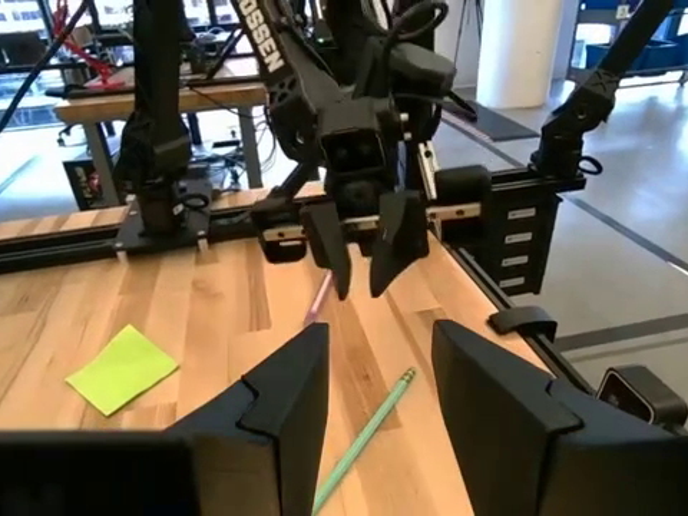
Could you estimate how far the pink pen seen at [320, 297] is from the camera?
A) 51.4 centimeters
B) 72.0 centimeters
A)
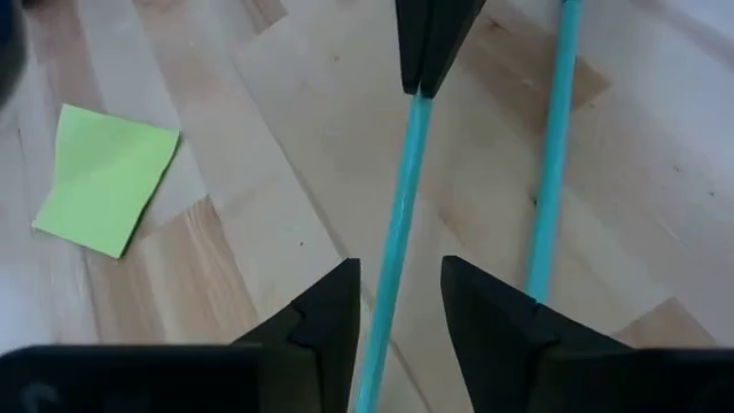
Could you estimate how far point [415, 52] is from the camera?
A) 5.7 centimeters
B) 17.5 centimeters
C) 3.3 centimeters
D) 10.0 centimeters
D)
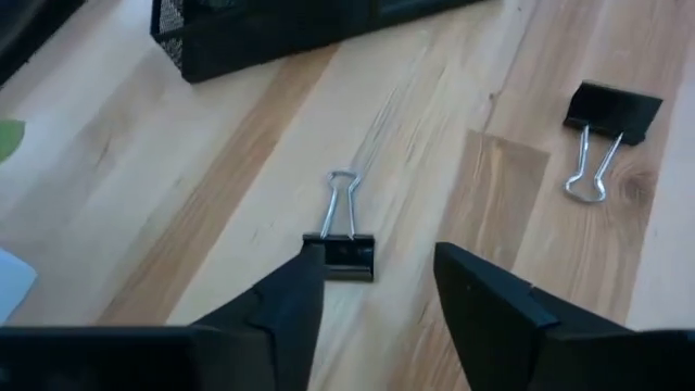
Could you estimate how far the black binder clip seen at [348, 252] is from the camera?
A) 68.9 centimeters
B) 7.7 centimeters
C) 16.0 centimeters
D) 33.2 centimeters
C)
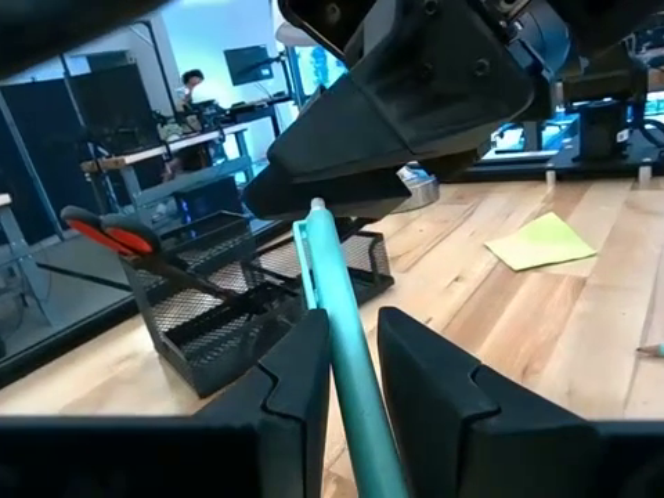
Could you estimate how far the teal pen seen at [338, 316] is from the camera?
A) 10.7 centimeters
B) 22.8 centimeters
A)
